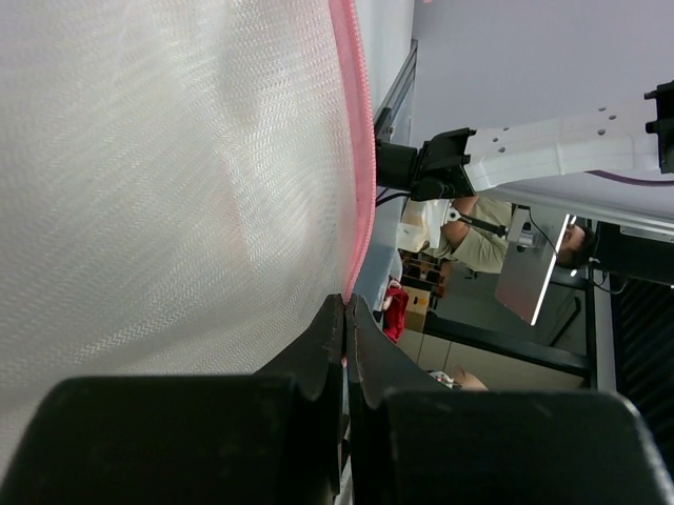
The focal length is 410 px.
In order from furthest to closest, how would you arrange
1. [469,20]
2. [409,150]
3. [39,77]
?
[469,20]
[409,150]
[39,77]

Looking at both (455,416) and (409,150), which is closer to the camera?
(455,416)

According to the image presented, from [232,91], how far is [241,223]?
0.076 metres

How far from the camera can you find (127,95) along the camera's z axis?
0.542 ft

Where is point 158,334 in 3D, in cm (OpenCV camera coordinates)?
(-9.5, 4.2, 21.0)

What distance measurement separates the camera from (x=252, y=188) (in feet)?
0.838

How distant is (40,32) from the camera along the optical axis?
130 millimetres

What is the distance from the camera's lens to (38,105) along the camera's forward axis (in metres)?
0.134

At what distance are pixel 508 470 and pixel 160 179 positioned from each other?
194 mm

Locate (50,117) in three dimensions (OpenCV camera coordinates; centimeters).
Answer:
(-9.9, -4.6, 13.8)

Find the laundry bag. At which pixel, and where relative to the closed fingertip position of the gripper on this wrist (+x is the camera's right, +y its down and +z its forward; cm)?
[158, 158], offset (-8.5, -6.2, 3.7)

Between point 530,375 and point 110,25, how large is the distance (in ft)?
15.419

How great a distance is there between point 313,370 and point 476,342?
14.895 ft

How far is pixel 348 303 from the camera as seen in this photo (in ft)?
0.440

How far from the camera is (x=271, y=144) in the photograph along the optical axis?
0.266m

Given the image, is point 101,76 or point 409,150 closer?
point 101,76

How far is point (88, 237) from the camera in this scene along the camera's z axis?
16.1cm

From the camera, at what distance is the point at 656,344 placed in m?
3.529
